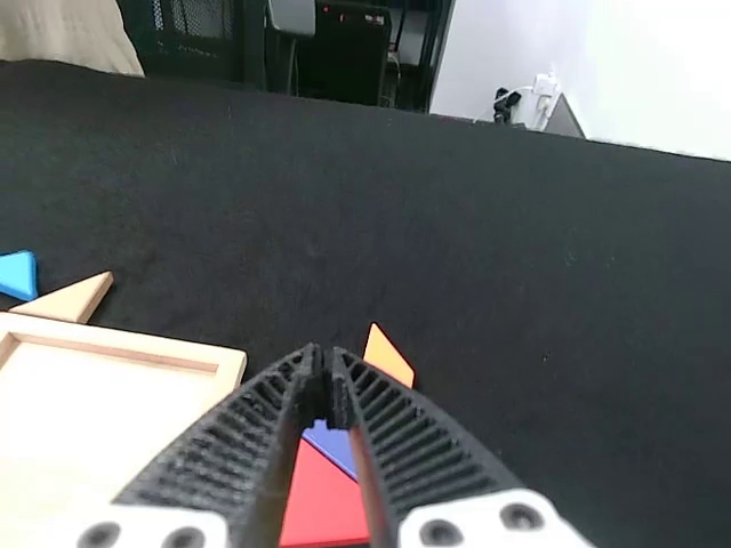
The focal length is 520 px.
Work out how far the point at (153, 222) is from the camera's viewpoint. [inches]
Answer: 11.8
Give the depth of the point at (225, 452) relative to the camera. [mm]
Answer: 89
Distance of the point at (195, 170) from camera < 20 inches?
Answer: Yep
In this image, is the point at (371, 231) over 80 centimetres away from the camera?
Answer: Nope
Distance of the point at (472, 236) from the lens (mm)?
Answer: 324
